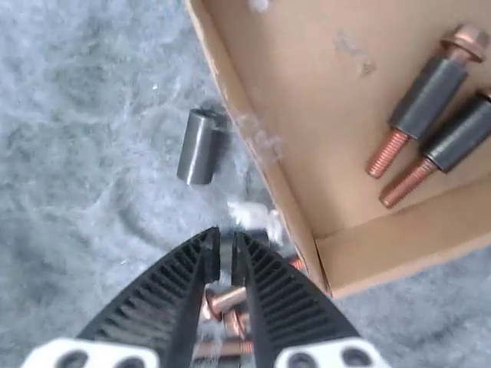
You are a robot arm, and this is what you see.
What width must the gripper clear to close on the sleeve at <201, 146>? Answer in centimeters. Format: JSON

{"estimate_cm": 1.9}

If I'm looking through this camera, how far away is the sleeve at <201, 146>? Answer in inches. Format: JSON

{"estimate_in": 6.5}

